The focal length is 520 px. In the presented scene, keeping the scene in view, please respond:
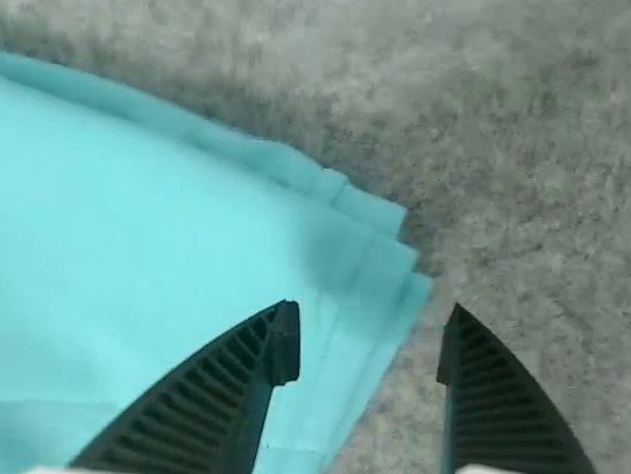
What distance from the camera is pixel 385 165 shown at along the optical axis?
6.53 inches

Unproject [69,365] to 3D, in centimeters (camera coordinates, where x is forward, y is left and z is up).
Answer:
(15.8, 7.2, -3.8)

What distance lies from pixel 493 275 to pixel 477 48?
0.07m

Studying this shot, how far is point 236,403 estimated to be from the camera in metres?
0.10

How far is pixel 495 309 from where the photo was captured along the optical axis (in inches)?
6.90

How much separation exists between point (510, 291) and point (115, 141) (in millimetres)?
131

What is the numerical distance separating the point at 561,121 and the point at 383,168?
5.7cm

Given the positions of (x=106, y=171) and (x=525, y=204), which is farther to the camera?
(x=525, y=204)

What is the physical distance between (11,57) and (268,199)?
88mm

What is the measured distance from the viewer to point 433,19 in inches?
6.10

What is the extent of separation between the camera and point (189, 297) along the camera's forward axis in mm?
153

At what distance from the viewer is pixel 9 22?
16.0 centimetres

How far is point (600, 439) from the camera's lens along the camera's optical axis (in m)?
0.19

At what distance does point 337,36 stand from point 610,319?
0.13m

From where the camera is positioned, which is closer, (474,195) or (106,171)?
(106,171)

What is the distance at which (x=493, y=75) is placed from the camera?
15.8cm

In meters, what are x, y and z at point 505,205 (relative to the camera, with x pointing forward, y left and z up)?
(0.167, -0.061, 0.010)

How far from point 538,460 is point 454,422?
0.049 feet

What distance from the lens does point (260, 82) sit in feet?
0.53

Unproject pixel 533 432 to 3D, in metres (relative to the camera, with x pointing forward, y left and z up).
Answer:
(0.084, -0.035, -0.032)
